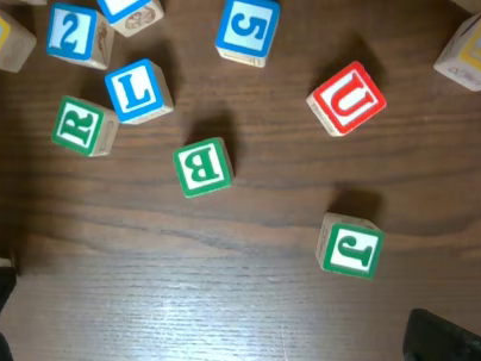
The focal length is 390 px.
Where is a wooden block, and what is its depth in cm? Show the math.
Pixel: (136, 83)
Opposite edges: (129, 66), (149, 119)
Apparent size = √((149 - 129)² + (119 - 66)²) = 57 px
Physical size ≈ 3.3 cm
Depth = focal length × physical size / apparent size = 390 × 3.3 / 57 = 22.6 cm
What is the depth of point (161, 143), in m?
0.265
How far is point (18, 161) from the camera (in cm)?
28.5
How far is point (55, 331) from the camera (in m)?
0.307
